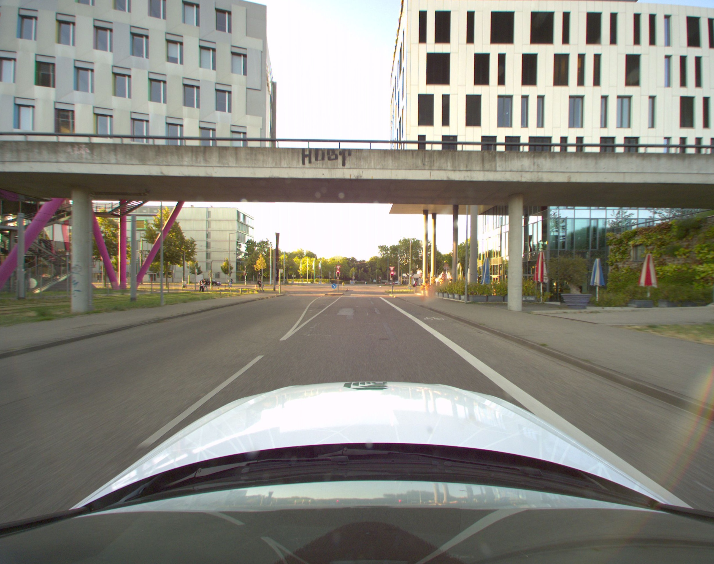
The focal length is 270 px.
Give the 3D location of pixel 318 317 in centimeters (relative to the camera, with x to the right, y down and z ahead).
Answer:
(-191, 159, 1161)

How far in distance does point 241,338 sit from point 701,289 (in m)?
22.7

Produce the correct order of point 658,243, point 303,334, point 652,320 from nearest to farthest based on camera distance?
point 303,334
point 652,320
point 658,243

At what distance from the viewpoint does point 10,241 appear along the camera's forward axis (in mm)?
25702

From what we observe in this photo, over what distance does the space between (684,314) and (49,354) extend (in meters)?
19.5

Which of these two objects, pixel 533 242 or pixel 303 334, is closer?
pixel 303 334

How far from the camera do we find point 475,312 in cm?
1163

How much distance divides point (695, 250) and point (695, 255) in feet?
1.65

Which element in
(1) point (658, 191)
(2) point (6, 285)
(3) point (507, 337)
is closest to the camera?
(3) point (507, 337)

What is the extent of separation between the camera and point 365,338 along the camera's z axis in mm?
7172

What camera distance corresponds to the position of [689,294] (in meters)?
14.4

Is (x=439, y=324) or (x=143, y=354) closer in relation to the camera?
(x=143, y=354)

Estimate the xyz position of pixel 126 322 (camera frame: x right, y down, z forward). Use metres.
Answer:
(-9.09, 1.62, 10.33)

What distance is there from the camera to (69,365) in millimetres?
5223

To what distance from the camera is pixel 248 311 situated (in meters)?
14.7

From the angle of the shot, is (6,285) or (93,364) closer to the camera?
(93,364)

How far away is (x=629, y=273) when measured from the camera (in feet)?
68.6

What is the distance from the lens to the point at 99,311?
12.5 m

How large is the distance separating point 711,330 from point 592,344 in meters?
4.06

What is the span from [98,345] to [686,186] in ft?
72.6

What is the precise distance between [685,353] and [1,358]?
541 inches

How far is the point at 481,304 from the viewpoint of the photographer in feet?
55.3

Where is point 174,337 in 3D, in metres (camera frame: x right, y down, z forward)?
(-5.44, 1.64, 7.75)
